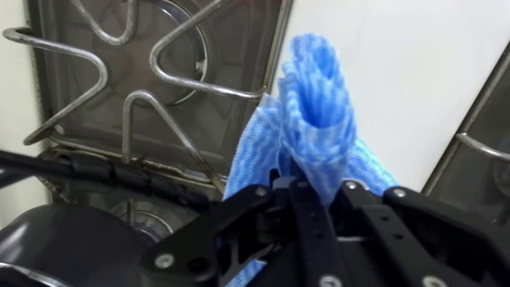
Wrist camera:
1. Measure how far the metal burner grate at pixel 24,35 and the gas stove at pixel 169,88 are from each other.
5.2 inches
